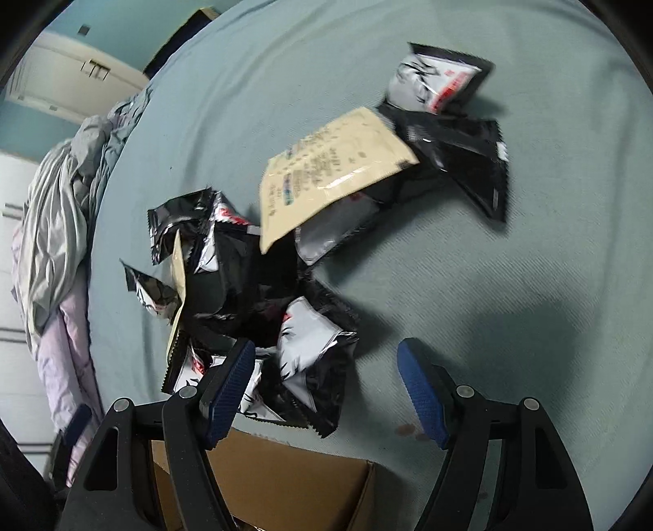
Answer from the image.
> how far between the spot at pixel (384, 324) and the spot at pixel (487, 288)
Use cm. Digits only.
5.4
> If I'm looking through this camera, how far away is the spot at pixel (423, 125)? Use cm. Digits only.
9.4
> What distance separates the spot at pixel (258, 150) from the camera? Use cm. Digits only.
17.0
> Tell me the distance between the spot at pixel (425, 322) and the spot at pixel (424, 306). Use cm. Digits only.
0.8
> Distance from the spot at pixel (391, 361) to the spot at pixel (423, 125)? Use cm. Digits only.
11.4
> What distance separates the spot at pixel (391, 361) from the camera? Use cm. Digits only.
11.7
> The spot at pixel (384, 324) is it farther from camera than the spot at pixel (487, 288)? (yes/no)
Yes.
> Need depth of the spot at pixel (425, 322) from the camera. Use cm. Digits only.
11.1
